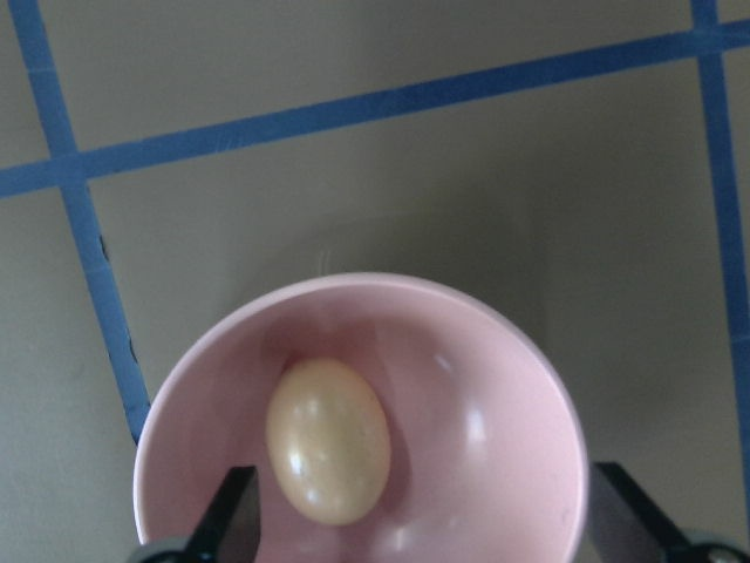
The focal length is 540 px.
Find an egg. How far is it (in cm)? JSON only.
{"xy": [326, 427], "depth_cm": 18.6}
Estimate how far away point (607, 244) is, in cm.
21.4
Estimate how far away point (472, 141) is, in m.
0.205
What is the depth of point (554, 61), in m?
0.202
